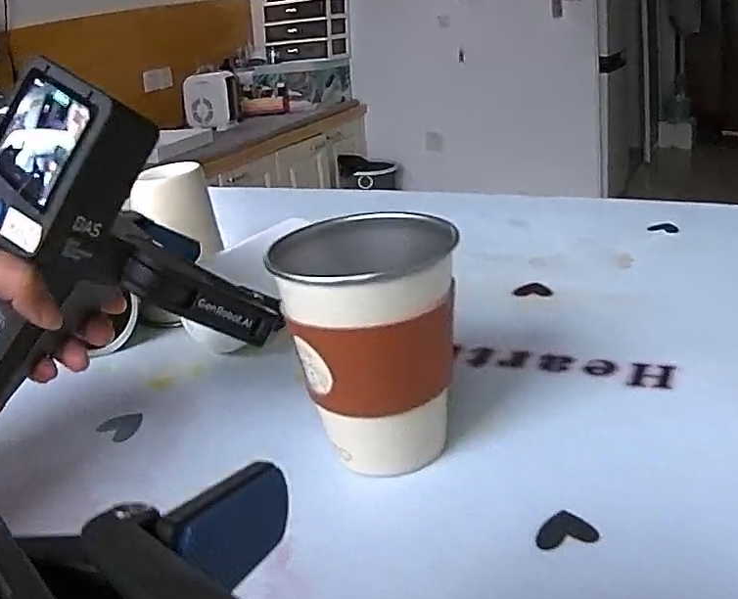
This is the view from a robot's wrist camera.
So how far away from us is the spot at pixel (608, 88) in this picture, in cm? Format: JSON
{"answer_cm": 270.6}
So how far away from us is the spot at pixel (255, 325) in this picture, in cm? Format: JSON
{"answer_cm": 36.4}
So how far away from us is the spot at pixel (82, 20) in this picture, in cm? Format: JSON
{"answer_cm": 237.2}
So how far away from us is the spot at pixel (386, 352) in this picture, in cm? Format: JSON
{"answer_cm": 28.5}
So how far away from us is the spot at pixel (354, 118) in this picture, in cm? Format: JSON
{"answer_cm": 304.8}
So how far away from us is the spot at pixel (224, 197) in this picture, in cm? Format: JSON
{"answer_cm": 84.7}
